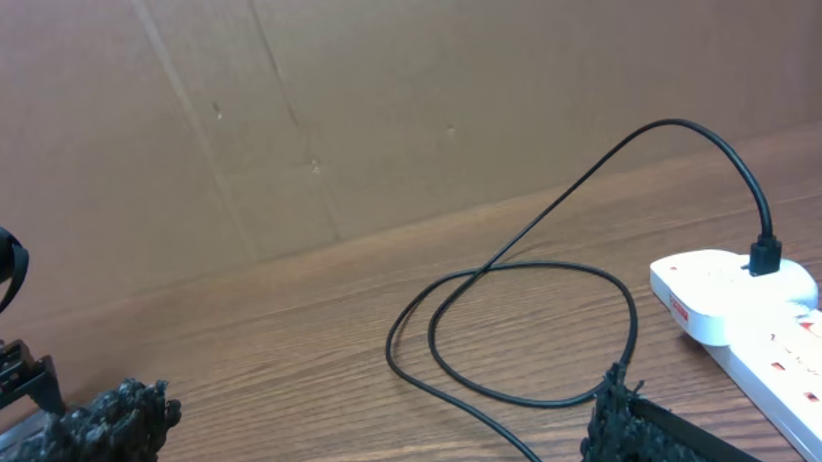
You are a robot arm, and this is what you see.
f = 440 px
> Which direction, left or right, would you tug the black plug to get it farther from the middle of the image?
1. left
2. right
2.
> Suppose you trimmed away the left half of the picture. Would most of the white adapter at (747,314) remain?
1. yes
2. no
1.
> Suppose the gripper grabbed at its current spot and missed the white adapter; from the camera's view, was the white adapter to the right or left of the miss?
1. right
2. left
1.
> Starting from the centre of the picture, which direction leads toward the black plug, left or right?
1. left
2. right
2.
